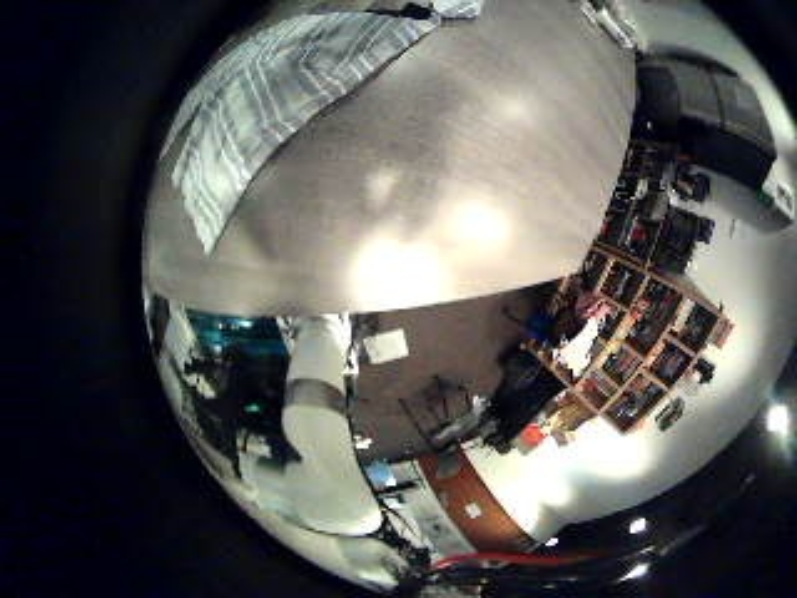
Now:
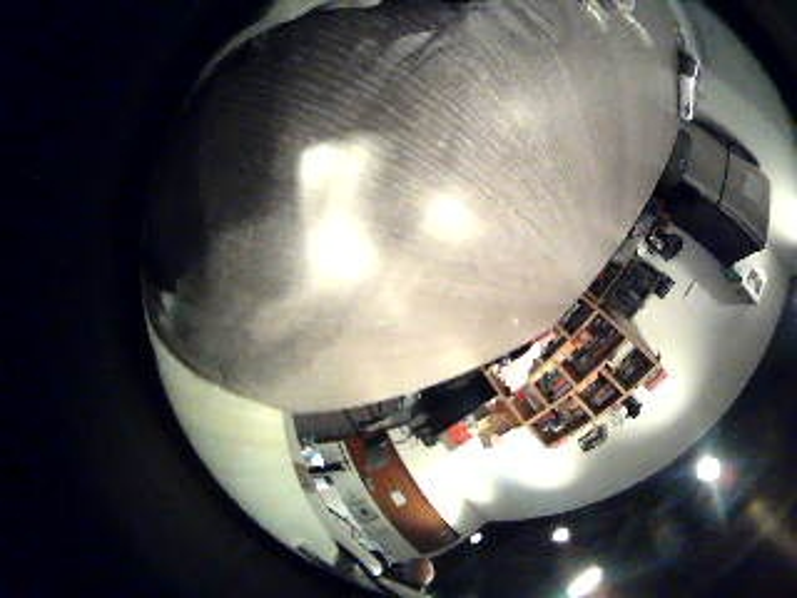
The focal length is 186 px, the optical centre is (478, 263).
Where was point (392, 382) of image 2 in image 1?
[417, 270]
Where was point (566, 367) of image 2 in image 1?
[630, 343]
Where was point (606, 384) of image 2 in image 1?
[675, 352]
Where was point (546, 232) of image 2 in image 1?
[489, 143]
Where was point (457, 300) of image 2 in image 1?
[442, 187]
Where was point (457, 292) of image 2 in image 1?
[439, 181]
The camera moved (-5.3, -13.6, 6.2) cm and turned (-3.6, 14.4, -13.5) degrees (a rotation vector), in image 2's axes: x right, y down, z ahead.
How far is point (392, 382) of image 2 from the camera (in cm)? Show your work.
In image 1: (417, 270)
Lens distortion: too large to triangulate
Depth by eye ≈ 14.1 cm
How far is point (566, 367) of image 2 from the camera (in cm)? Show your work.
In image 1: (630, 343)
Lens distortion: too large to triangulate
Depth by eye ≈ 167.6 cm
